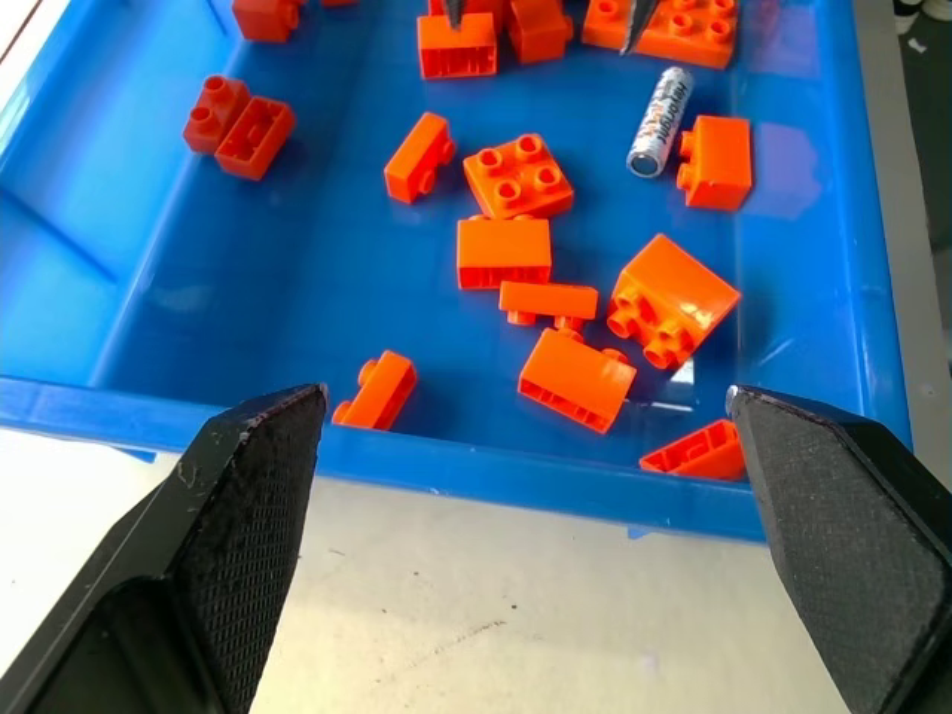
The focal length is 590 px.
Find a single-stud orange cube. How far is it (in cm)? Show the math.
Location: (583, 383)
Edges: (532, 354), (624, 400)
Apparent size = sqrt((624 - 532)**2 + (400 - 354)**2) = 103 px
Actual size ~ 2.9 cm
Distance from the camera = focal length * actual size / apparent size = 590 * 2.9 / 103 = 16.6 cm
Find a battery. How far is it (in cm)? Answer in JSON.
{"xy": [649, 152], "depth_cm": 20.3}
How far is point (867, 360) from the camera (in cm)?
13.0
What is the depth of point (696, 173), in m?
0.201
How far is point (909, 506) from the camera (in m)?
0.061
